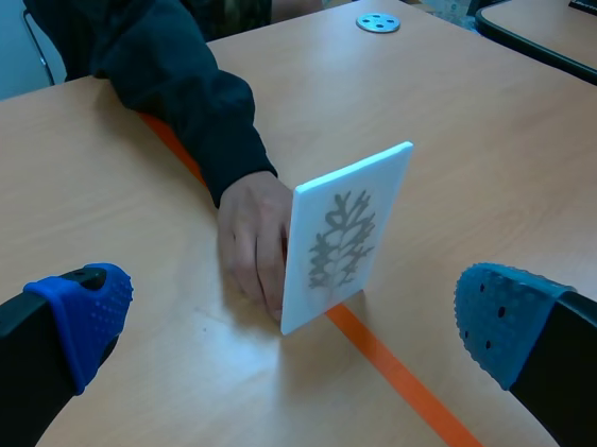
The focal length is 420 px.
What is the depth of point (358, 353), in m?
0.329
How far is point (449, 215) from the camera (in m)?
0.435
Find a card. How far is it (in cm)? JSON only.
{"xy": [344, 237], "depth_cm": 28.6}
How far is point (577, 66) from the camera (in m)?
0.665
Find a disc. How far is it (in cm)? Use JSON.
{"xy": [377, 20], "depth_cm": 73.8}
